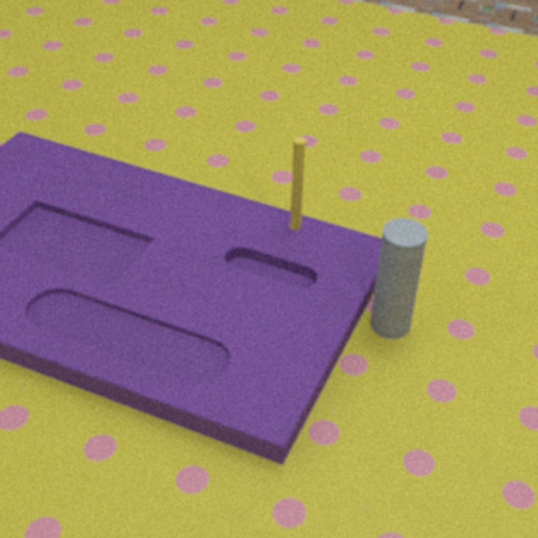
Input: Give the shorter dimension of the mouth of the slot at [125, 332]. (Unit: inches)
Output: about 1.0 inches
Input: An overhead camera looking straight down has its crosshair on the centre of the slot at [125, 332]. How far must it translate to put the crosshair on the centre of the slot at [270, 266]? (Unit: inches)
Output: about 2.8 inches
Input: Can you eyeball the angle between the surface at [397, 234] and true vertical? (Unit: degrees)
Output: about 89 degrees
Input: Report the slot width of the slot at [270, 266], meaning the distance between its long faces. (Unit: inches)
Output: about 0.6 inches
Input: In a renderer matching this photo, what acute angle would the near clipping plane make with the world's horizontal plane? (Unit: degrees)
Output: about 48 degrees
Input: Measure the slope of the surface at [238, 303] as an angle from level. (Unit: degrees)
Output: about 0 degrees
